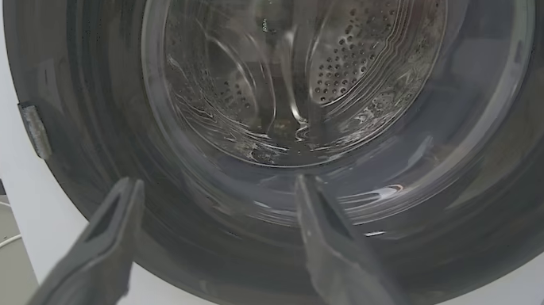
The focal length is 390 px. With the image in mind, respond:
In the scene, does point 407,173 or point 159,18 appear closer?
point 159,18

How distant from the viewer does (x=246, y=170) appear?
41.7 cm

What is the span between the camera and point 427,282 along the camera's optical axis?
403mm

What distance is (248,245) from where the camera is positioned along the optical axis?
39.5 centimetres

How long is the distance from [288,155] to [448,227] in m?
0.171

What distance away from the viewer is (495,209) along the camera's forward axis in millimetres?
385

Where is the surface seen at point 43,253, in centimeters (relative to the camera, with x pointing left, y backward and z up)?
(25.0, -40.0, -11.2)

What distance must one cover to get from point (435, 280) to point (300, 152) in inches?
7.31

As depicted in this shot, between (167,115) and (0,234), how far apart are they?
2.588 feet

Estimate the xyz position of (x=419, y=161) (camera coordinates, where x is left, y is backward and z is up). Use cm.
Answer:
(-14.7, -41.2, -0.9)

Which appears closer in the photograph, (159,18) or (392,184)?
(159,18)

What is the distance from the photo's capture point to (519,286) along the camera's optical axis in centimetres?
49.6

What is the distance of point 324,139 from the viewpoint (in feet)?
1.405

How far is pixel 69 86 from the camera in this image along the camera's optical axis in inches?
11.71

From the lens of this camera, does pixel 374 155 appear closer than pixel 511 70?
No

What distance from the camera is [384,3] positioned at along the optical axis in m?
0.367

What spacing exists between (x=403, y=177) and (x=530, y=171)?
0.352ft

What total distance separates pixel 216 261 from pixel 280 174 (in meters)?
0.116

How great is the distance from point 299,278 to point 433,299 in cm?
13.7

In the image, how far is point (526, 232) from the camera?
38.6 cm

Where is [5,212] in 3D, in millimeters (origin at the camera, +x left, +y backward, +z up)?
(696, -942, -157)
